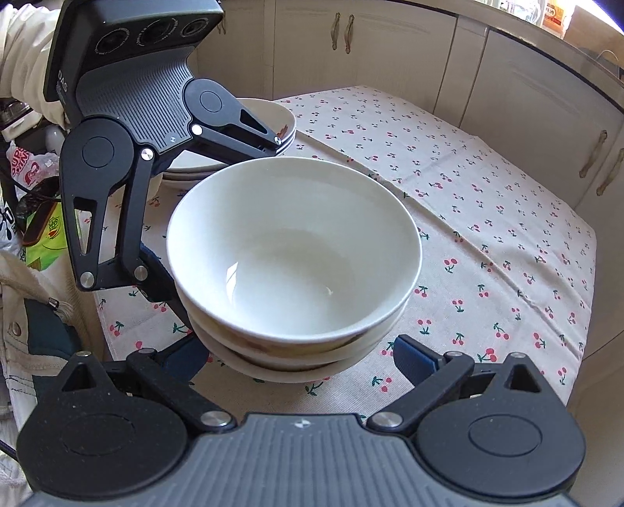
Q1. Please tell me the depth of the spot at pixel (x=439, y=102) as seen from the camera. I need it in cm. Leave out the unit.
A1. 62.4

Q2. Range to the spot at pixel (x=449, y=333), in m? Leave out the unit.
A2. 0.188

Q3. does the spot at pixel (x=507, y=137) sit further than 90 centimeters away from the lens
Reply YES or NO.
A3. NO

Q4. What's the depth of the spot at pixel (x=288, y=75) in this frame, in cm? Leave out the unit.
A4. 98.9

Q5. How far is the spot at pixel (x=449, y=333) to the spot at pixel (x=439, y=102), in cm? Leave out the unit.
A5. 70.6

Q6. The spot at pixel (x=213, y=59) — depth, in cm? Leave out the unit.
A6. 129.8

